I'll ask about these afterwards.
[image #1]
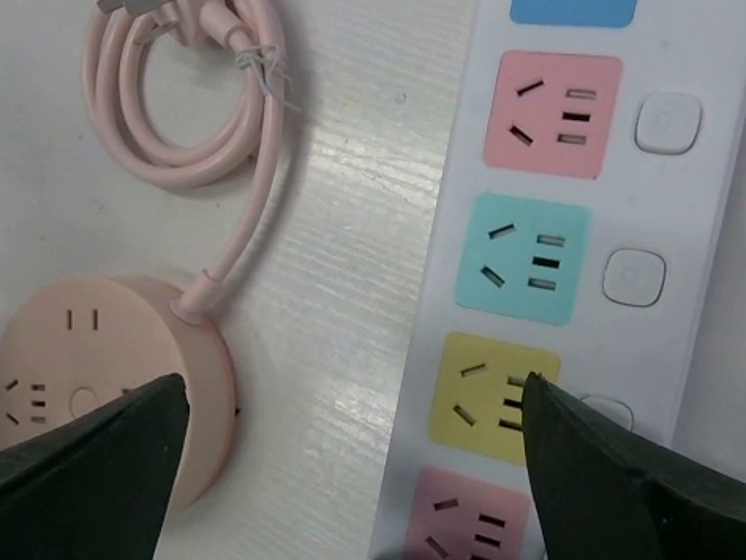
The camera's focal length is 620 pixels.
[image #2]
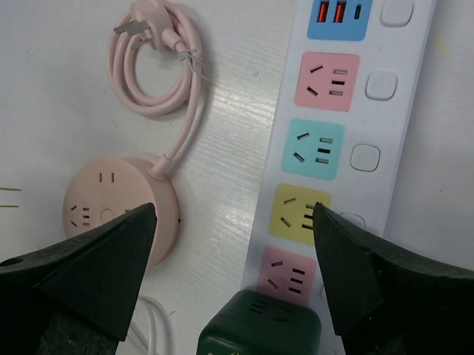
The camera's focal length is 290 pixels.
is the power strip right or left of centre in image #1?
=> right
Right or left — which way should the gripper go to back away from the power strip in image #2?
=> left
